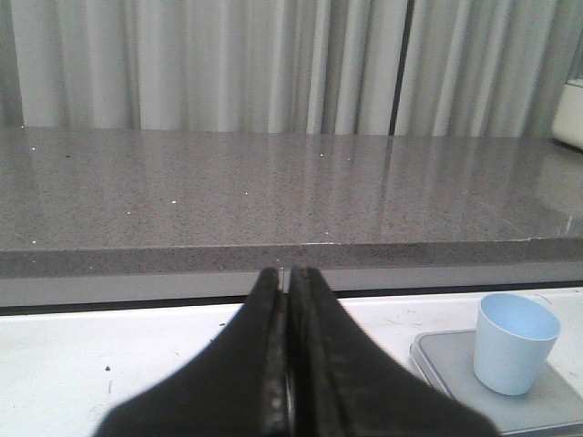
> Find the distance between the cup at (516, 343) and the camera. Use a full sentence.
From the viewpoint of this photo, the cup at (516, 343) is 16.9 in away.
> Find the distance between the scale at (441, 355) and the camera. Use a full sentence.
From the viewpoint of this photo, the scale at (441, 355) is 20.2 in away.
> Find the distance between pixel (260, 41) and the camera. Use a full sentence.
From the viewpoint of this photo, pixel (260, 41) is 44.1 in away.
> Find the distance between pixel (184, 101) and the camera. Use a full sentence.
From the viewpoint of this photo, pixel (184, 101) is 45.5 in away.
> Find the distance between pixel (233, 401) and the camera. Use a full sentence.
From the viewpoint of this photo, pixel (233, 401) is 2.4 in away.
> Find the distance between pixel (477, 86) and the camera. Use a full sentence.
From the viewpoint of this photo, pixel (477, 86) is 49.3 in away.
